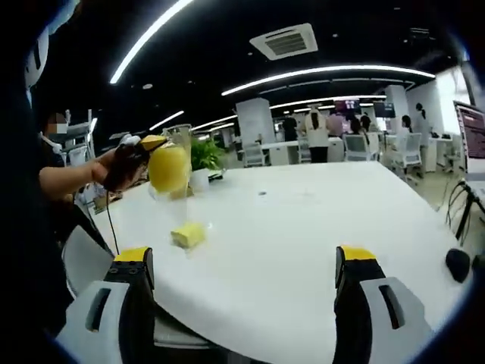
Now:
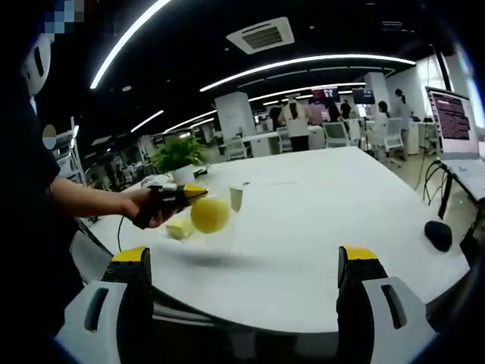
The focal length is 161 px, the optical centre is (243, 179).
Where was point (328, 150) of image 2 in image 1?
[347, 163]
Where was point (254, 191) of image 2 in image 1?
[269, 201]
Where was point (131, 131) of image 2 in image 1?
[150, 129]
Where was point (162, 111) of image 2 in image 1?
[182, 111]
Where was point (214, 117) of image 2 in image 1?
[235, 122]
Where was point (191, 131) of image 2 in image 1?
[210, 134]
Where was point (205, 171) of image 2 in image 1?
[220, 176]
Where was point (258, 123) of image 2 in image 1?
[277, 131]
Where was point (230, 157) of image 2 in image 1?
[248, 163]
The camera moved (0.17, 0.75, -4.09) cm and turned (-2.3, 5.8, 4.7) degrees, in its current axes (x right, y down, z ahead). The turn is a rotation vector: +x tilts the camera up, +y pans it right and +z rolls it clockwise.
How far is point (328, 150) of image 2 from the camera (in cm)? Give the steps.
Match in image 1: (347, 163)
Lens distortion: too large to triangulate
Depth by eye ≈ 100.0 cm
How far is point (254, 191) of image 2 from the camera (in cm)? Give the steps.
Match in image 1: (269, 201)
Lens distortion: small
With the camera's turn undone = (269, 201) rotated by (2.3, -5.8, -4.7) degrees = (254, 193)
Parallax in y = 193 - 191 = 2 px, too small to triangulate
Depth by eye ≈ 65.5 cm
